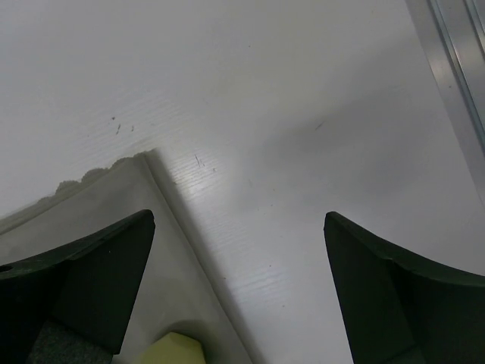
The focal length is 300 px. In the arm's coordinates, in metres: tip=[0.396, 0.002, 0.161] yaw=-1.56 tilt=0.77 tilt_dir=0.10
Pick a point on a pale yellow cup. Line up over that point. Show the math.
Pale yellow cup: at (178, 349)
Going straight down, the gripper lands at: (257, 184)
Offset right in the image ≈ -0.073 m
Offset up in the image ≈ -0.155 m
Image right, in the arm's axes = (cos(yaw), sin(yaw)) = (cos(-1.56), sin(-1.56)) = (0.011, -1.000)
Image up, in the arm's axes = (-sin(yaw), cos(yaw)) = (1.000, 0.011)
Move = offset right × image right + offset up × image up = -0.073 × (0.011, -1.000) + (-0.155) × (1.000, 0.011) = (-0.156, 0.071) m
Target = tip + move = (0.396, 0.002) + (-0.156, 0.071) = (0.240, 0.073) m
Distance to move = √((-0.156)² + 0.071²) = 0.171 m
Already lined up (within 0.02 m)? 0.171 ≥ 0.02, so no
